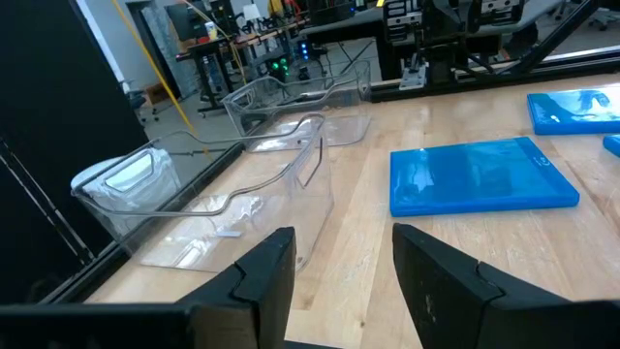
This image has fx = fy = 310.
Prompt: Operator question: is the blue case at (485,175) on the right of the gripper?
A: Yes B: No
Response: A: Yes

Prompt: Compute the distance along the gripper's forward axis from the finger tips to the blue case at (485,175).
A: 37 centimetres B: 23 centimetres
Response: B: 23 centimetres

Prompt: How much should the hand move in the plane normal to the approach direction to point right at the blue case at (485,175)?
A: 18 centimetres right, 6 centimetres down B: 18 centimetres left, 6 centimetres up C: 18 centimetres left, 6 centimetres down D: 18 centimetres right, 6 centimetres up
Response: A: 18 centimetres right, 6 centimetres down

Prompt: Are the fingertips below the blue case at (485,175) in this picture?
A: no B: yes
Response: B: yes

